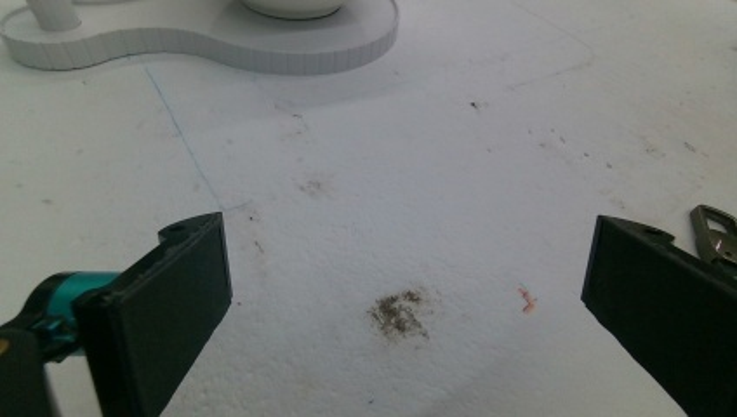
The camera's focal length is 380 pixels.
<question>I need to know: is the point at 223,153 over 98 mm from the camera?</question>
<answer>yes</answer>
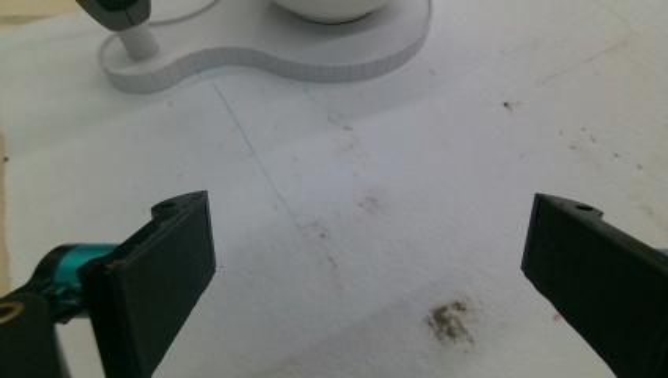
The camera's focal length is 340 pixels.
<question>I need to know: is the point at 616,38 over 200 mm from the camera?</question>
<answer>yes</answer>
